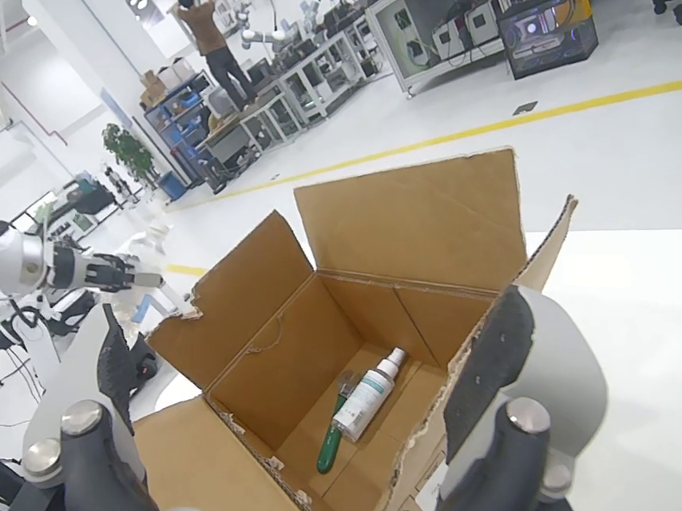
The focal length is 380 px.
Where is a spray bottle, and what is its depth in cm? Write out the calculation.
Position in the image: (376, 383)
Opposite edges: (342, 433), (402, 349)
Size in pixels = √((402 − 342)² + (433 − 349)²) = 103 px
Real size ≈ 14.1 cm
Depth = focal length × real size ÷ size in pixels = 380 × 14.1 ÷ 103 = 52.0 cm
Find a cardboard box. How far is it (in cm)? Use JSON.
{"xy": [415, 251], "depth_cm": 38.0}
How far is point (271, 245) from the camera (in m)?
0.485
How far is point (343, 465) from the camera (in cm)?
48.2
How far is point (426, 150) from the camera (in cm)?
257.1
